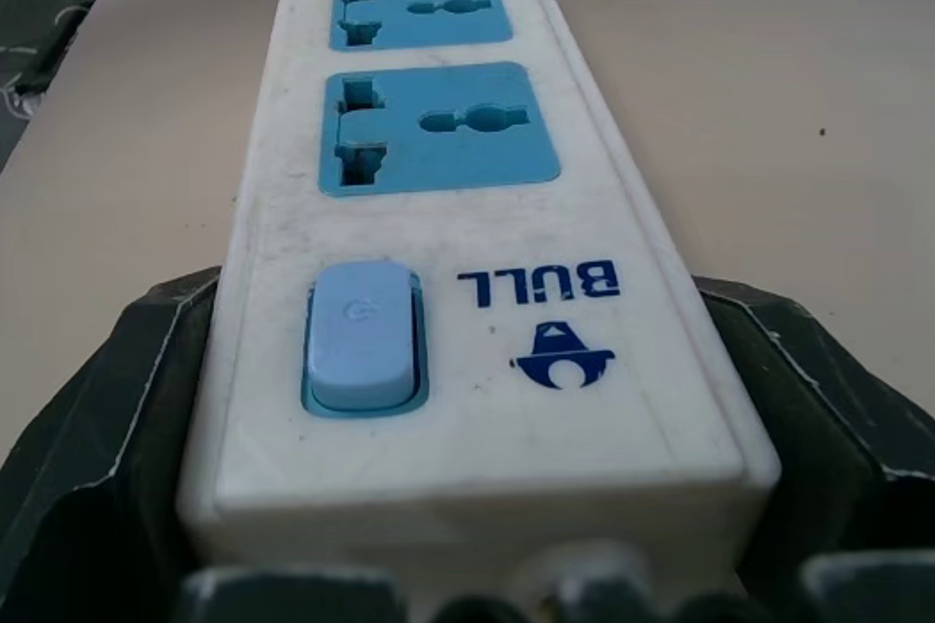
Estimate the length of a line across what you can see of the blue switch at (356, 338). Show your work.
Actual size ≈ 1.1 cm
Opposite edges: (308, 338), (417, 338)
Size in pixels = 417 − 308 = 109 px
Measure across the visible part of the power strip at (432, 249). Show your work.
Actual size ≈ 5.7 cm
Opposite edges: (237, 210), (701, 303)
Size in pixels = √((701 − 237)² + (303 − 210)²) = 473 px
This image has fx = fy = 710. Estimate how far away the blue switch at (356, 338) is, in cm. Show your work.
Depth = focal length × actual size ÷ size in pixels = 710 × 1.1 ÷ 109 = 7.2 cm
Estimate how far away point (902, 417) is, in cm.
6.1
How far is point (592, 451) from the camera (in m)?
0.063
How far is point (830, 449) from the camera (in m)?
0.060
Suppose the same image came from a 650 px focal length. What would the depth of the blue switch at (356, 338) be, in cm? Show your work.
Depth = focal length × actual size ÷ size in pixels = 650 × 1.1 ÷ 109 = 6.6 cm
